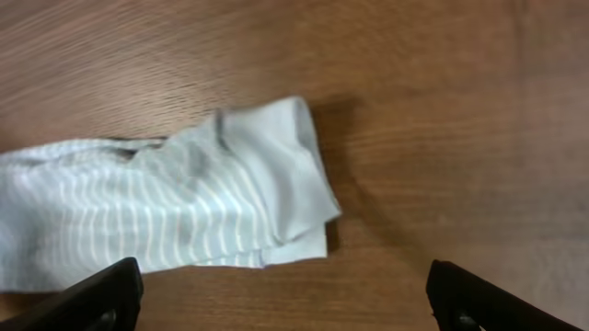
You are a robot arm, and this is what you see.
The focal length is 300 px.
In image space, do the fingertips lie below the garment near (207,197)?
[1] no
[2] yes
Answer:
[2] yes
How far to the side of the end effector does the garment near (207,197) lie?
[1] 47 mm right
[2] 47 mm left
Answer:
[2] 47 mm left
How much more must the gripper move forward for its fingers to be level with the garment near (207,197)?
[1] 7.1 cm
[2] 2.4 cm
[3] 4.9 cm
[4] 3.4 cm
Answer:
[1] 7.1 cm
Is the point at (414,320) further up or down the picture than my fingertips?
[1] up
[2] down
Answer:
[2] down
